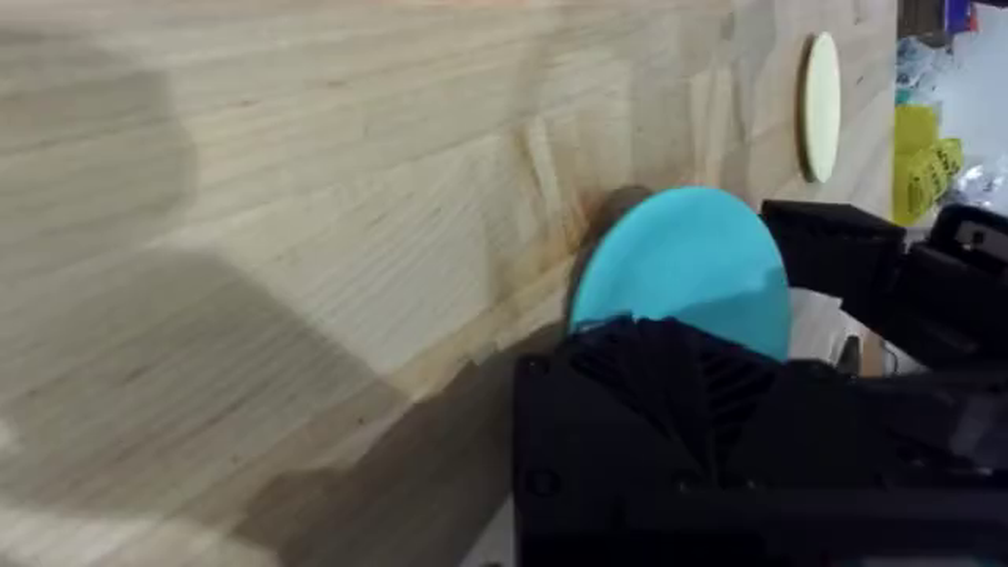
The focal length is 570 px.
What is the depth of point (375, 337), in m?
0.132
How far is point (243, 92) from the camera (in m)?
0.105
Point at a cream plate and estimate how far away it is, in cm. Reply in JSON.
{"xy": [819, 107], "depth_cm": 45.5}
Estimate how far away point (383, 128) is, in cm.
13.1
